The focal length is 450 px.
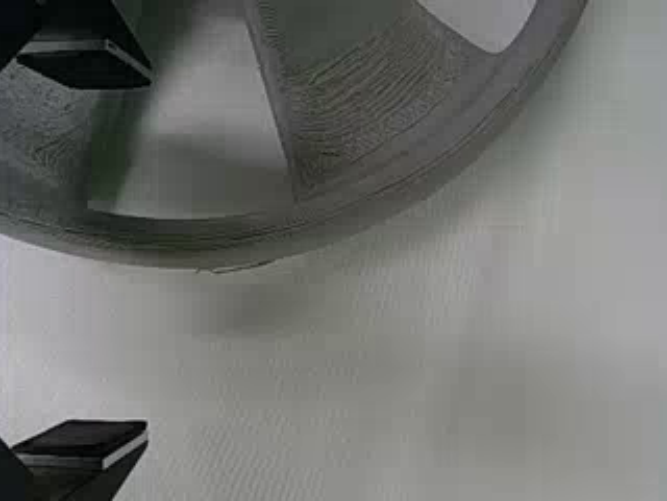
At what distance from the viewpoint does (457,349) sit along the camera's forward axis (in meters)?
0.187

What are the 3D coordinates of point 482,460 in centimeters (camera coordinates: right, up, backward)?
(6.3, -8.9, -18.5)

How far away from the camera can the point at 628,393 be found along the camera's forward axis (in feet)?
0.607

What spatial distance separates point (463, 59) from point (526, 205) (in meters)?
0.066

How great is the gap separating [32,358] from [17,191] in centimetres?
7.5

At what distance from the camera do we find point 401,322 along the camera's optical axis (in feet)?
0.615

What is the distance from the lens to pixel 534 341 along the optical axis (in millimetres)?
186

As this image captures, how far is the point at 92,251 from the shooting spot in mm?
145

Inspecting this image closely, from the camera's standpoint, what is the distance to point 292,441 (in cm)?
18.6

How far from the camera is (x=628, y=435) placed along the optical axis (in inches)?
7.26

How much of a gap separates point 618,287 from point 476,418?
0.085 m

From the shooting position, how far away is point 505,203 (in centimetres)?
19.0

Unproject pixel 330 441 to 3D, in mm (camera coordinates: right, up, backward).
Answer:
(-1, -79, -185)

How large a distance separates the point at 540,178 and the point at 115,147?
0.590 ft

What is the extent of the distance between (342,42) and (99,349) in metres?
0.158

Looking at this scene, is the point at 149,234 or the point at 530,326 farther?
the point at 530,326

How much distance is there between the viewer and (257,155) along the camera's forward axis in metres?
0.191

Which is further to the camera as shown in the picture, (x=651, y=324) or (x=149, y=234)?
(x=651, y=324)

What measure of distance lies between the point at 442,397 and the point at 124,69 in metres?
0.165

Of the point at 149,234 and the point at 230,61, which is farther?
the point at 230,61

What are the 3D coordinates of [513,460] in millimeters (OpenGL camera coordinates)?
(77, -89, -185)
